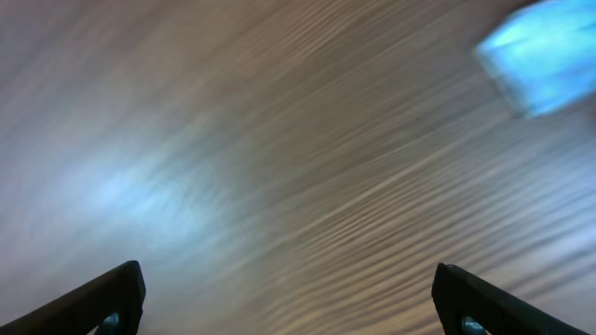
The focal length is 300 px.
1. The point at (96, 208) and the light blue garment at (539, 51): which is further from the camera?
point at (96, 208)
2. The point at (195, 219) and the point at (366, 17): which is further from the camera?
point at (195, 219)
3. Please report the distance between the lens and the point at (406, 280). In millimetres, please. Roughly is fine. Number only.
256
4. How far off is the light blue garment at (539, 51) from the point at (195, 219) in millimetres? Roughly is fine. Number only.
310
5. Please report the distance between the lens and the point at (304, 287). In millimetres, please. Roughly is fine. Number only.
271
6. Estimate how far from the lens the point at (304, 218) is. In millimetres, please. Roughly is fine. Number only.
264
